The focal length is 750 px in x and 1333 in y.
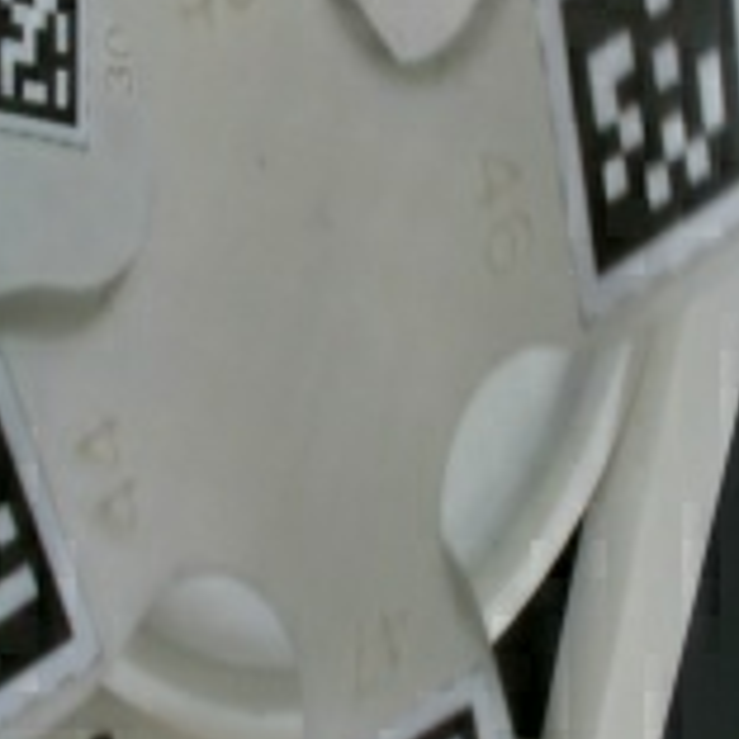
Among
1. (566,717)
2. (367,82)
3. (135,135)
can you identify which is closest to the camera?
(367,82)

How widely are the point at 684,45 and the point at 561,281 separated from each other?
0.067ft

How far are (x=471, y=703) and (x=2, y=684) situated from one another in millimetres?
61

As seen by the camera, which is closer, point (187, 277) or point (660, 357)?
point (187, 277)

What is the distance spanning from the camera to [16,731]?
0.318 ft

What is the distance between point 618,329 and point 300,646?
1.84 inches

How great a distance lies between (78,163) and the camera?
192 mm

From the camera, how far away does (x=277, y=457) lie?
0.094m

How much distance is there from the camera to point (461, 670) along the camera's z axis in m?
0.101

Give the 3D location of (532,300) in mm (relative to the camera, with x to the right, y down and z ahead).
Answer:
(20, -5, 92)

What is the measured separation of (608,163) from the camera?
89 millimetres

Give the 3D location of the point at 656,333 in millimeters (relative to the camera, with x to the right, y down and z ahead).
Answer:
(78, -5, 204)

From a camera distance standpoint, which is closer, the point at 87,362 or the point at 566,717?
the point at 87,362

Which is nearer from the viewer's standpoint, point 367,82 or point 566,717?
point 367,82

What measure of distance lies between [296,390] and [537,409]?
141 millimetres

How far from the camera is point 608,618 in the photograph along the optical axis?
0.216 meters

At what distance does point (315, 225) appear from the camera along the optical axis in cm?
8.8

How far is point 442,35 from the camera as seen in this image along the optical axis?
0.197 metres

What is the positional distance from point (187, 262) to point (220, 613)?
5.48 inches

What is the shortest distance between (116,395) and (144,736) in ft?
0.439

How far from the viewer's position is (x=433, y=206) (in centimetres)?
8.8

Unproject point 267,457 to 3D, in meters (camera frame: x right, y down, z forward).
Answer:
(-0.013, 0.006, 0.094)

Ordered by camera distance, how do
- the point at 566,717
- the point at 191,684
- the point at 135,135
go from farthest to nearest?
the point at 566,717
the point at 191,684
the point at 135,135
